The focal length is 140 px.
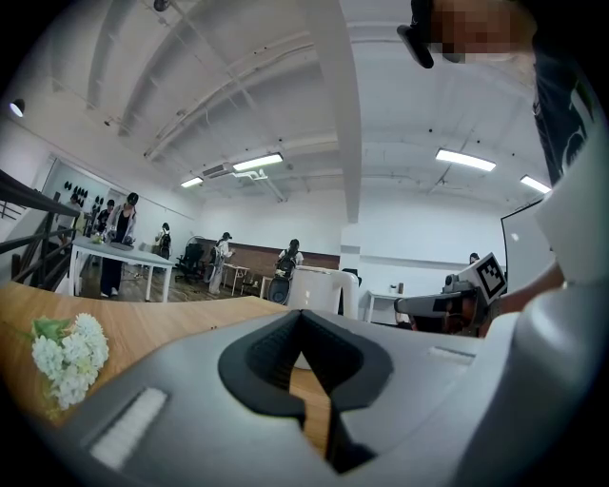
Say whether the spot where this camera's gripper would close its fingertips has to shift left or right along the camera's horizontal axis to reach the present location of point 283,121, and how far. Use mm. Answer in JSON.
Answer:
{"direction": "left", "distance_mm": 378}

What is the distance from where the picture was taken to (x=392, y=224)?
10.215 feet

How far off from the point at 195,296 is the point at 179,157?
13.519 feet

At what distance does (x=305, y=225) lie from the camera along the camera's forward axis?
12.529 ft

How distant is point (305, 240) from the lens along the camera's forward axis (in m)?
3.75

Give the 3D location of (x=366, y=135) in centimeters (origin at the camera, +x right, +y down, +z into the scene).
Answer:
(118.9, -198.3, 219.1)

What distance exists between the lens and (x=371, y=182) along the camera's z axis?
127.07 inches

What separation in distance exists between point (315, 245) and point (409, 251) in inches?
90.37

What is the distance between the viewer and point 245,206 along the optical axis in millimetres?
4577

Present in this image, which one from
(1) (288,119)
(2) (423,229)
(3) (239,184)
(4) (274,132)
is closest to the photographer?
(1) (288,119)

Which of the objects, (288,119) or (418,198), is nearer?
(288,119)

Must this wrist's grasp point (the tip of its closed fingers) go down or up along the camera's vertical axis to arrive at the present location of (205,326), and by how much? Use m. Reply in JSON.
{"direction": "down", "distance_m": 0.259}

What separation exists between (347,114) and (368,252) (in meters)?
2.88

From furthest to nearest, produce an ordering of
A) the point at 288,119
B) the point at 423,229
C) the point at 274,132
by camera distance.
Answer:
the point at 423,229
the point at 274,132
the point at 288,119

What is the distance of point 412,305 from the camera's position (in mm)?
157

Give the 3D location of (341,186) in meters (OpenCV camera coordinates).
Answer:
(1.025, -1.475, 3.656)

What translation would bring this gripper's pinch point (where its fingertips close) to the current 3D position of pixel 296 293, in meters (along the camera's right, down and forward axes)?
(-0.026, 0.089, 0.270)

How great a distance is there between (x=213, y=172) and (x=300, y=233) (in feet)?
8.80

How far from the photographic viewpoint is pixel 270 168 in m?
3.46

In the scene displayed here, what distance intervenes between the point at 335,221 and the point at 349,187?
176.1 centimetres

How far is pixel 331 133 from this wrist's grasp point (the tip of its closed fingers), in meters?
3.11

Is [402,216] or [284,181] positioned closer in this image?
[402,216]

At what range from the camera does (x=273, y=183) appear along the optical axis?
4.01 meters

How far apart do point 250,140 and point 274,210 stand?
202.5 cm

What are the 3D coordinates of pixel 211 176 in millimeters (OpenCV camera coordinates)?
(-2320, -1663, 3117)

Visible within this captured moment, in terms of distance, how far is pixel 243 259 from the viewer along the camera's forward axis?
419.7 cm

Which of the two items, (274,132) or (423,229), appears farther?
(423,229)
